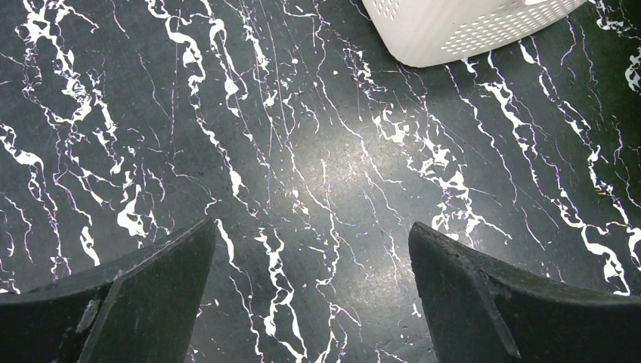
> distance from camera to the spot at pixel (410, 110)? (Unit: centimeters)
The depth is 37.5 cm.
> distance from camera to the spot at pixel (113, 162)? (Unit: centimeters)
The depth is 36.7 cm.
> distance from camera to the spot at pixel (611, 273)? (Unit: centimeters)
The depth is 36.0 cm.
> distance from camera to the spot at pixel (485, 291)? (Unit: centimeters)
The depth is 8.2 cm.
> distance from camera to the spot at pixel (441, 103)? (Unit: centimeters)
The depth is 37.5 cm.
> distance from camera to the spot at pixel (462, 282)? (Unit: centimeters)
The depth is 9.4 cm.
